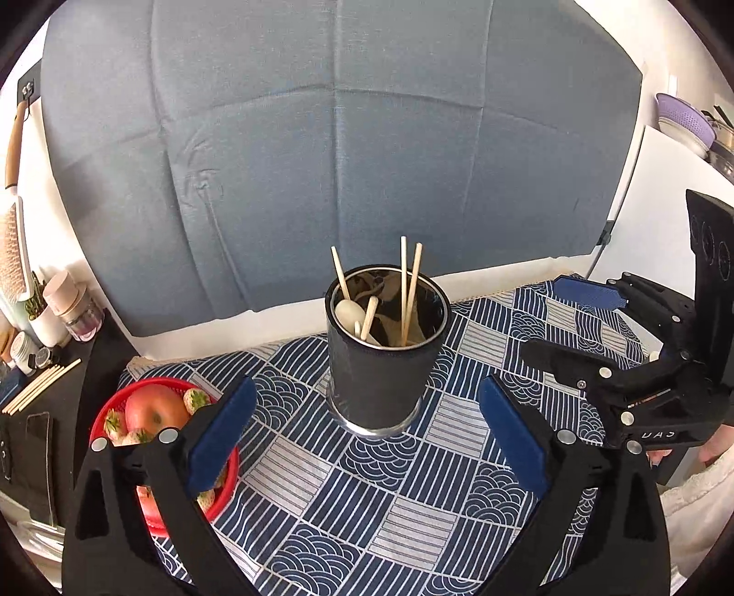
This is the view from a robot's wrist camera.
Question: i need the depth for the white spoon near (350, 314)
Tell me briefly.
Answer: It's roughly 9.1 inches from the lens.

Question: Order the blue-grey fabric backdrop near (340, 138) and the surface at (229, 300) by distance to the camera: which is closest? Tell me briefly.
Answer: The blue-grey fabric backdrop near (340, 138) is closest.

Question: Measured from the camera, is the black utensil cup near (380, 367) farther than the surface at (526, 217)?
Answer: no

